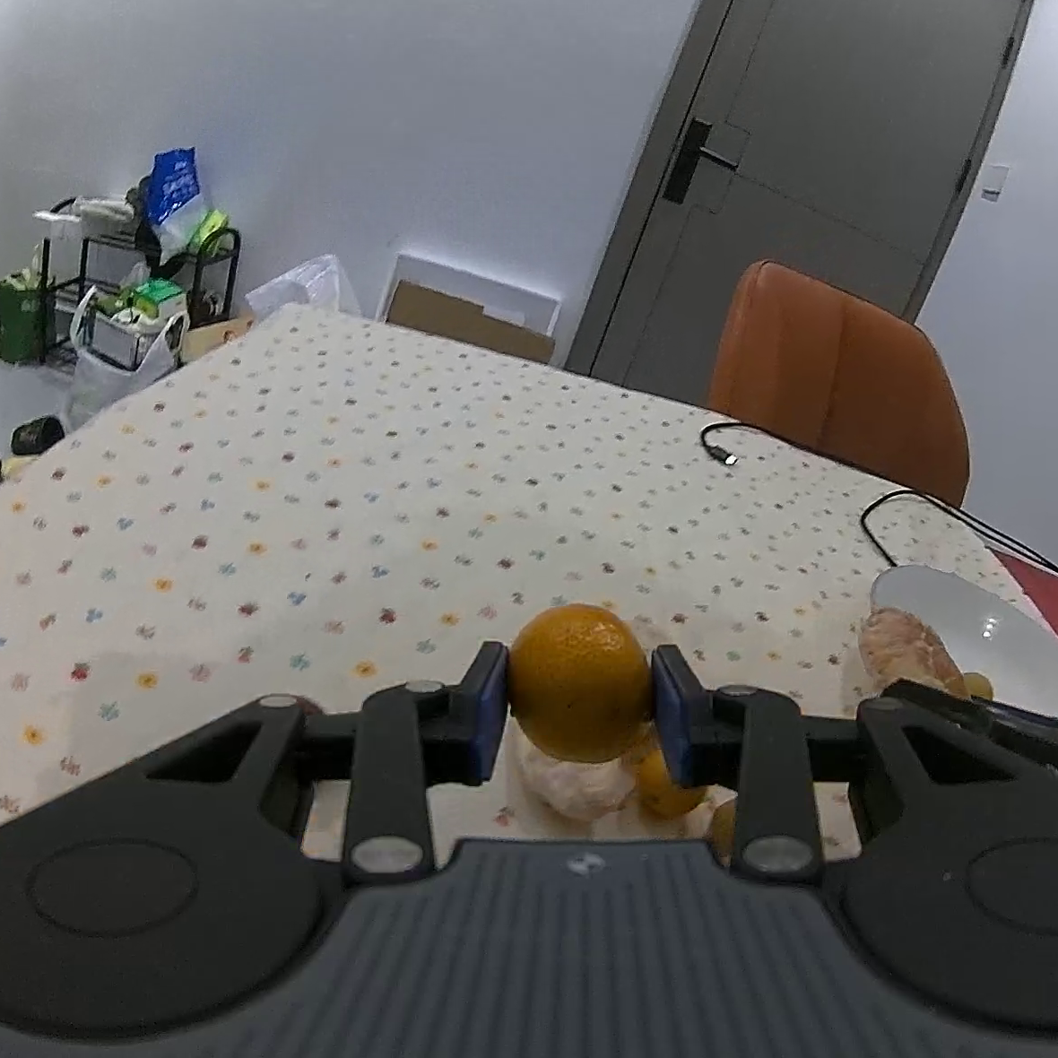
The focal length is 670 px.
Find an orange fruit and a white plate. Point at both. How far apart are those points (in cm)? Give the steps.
Orange fruit: pixel (578, 673), depth ≈ 13.1 cm
White plate: pixel (1031, 670), depth ≈ 35.3 cm
Offset across the image ≈ 30.0 cm
Depth offset = 35.3 − 13.1 = 22.2 cm
Total distance = √(offset across the image² + depth offset²) = √(30.0² + 22.2²) = 37.3 cm
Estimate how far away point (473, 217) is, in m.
1.584
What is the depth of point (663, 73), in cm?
140.9
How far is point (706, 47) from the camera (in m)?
1.363
